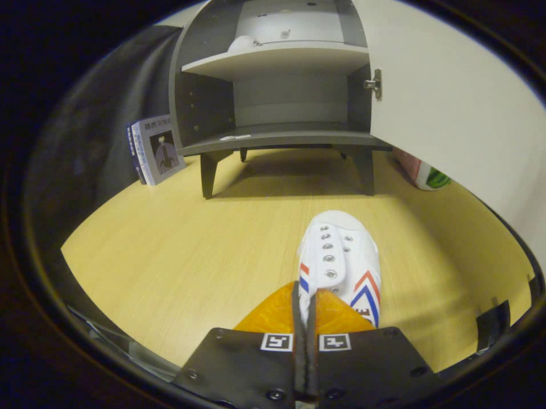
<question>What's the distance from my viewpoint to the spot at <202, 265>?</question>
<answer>~222 millimeters</answer>
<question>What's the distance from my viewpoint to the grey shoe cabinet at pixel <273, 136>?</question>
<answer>~278 millimeters</answer>
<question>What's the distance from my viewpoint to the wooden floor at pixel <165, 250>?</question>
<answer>~251 millimeters</answer>
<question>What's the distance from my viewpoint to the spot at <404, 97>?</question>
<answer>~141 millimeters</answer>
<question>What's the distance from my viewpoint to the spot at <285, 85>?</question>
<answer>~452 millimeters</answer>
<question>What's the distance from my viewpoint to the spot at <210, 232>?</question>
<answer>~282 millimeters</answer>
